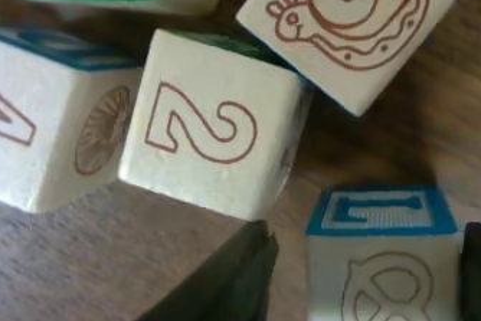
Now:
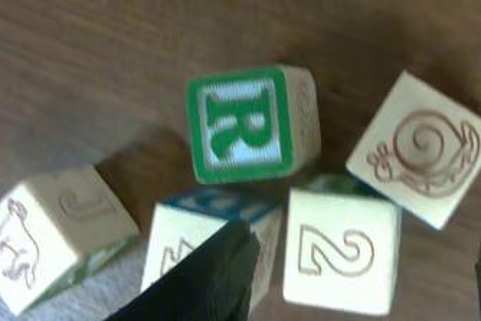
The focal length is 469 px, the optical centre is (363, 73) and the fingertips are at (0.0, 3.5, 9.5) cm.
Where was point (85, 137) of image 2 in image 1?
out of view
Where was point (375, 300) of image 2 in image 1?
[245, 197]
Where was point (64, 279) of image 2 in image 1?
out of view
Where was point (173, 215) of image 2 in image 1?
out of view
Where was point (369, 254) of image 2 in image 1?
[249, 136]
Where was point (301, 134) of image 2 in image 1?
out of view
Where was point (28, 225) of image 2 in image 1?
out of view
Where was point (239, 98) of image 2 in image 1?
out of view
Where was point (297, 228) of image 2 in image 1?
[154, 85]
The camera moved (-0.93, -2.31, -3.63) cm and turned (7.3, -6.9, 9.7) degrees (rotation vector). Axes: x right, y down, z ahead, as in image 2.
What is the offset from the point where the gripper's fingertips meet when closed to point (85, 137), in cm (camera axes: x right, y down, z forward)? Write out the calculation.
In image 1: out of view, so can't triangulate
Depth ≈ 17.2 cm
Right of the camera = (x - centre x) * depth / focal length = (85 - 363) * 17.2 / 469 = -10.2 cm
Down from the camera = (y - centre y) * depth / focal length = (137 - 73) * 17.2 / 469 = 2.3 cm
From the fingertips = (right, down, depth) - fingertips = (-10.2, 2.3, 17.2) - (0.0, 3.5, 9.5) = (-10.2, -1.2, 7.7) cm
Between the fingers? no
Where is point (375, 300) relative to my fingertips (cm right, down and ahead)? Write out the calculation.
In image 1: (245, 197)
Lens distortion: small
Without the rotation = (245, 197) rotated by (-7.3, 6.9, -9.7) degrees = (327, 274)
Shift in x = 327 - 375 = -48 px
Pixels from centre = 327 - 363 = -36 px
Depth = (focal length * move right - pixels from centre * move ahead) / shift = (469 * (-0.93) - (-36) * (-3.63)) / (-48) = (-436.17 - 130.68) / (-48) = -566.85 / (-48) = 11.8 cm
Right of the camera = (x - centre x) * depth / focal length = (375 - 363) * 11.8 / 469 = 0.3 cm
Down from the camera = (y - centre y) * depth / focal length = (300 - 73) * 11.8 / 469 = 5.7 cm
From the fingertips = (right, down, depth) - fingertips = (0.3, 5.7, 11.8) - (0.0, 3.5, 9.5) = (0.3, 2.2, 2.3) cm
Between the fingers? no
